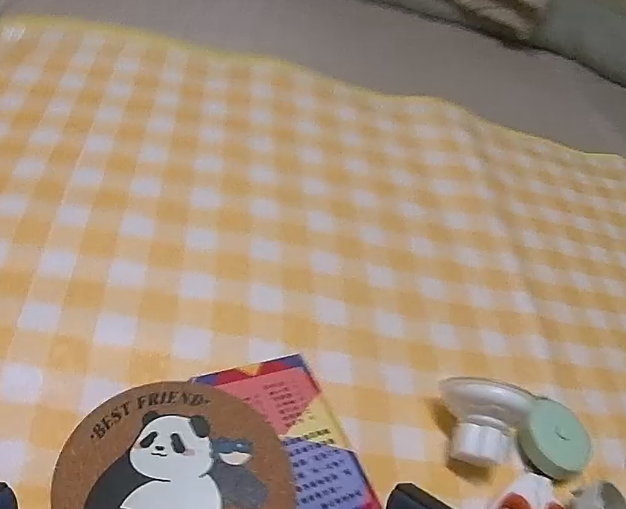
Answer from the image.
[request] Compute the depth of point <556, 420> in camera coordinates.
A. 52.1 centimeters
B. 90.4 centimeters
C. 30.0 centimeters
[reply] C. 30.0 centimeters
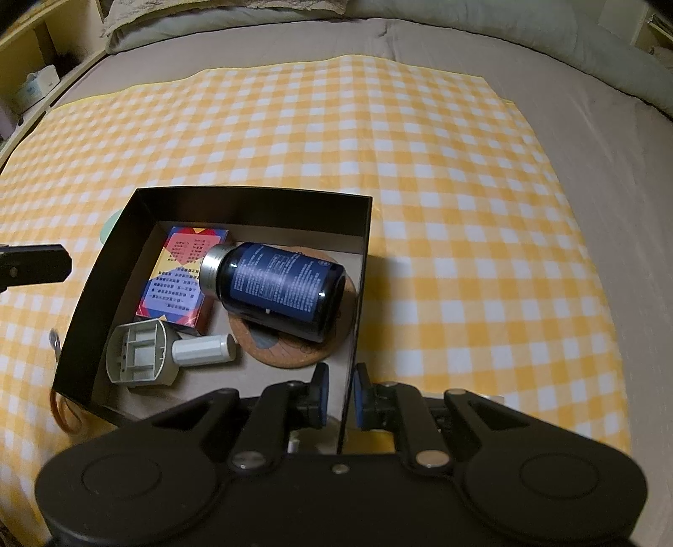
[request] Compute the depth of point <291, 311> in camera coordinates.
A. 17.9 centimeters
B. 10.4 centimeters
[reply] A. 17.9 centimeters
